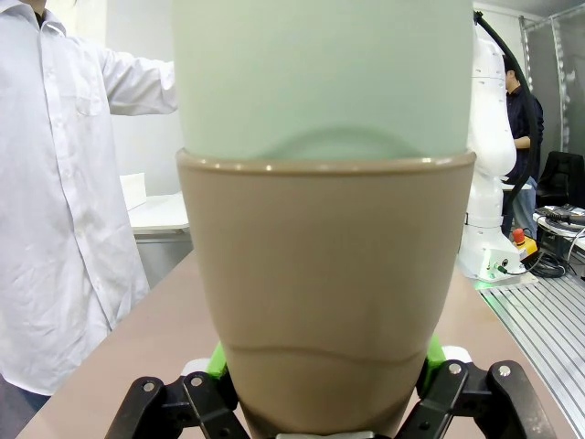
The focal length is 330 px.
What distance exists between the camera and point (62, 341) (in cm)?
46.2

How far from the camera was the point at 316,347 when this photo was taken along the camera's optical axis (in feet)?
0.23

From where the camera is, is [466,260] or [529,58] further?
[529,58]

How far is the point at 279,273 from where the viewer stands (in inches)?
2.51

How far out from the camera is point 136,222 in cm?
114.3

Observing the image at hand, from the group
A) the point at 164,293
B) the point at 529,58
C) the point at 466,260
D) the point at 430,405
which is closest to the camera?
the point at 430,405

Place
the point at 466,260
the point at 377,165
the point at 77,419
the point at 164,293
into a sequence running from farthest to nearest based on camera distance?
the point at 466,260 → the point at 164,293 → the point at 77,419 → the point at 377,165

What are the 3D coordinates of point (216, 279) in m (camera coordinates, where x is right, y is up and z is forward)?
(-0.017, -0.012, 0.072)

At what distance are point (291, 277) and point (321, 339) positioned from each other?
0.057 feet

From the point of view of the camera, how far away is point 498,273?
77.8cm

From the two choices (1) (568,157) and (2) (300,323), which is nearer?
(2) (300,323)

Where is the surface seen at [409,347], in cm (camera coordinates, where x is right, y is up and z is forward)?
(2.9, -3.1, 7.7)

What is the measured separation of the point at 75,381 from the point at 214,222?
0.43 meters

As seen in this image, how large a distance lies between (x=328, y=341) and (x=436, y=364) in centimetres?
4.9

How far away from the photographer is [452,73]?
2.08 inches

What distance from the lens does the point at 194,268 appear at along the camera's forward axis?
0.70 meters

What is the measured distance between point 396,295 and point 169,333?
0.47 m

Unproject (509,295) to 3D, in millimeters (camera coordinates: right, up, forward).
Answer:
(557, -182, 716)

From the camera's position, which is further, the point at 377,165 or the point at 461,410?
the point at 461,410

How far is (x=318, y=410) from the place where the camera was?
0.265 feet

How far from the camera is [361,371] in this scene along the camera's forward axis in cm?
7.5

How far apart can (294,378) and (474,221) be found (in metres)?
0.87

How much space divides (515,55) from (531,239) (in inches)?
152.68
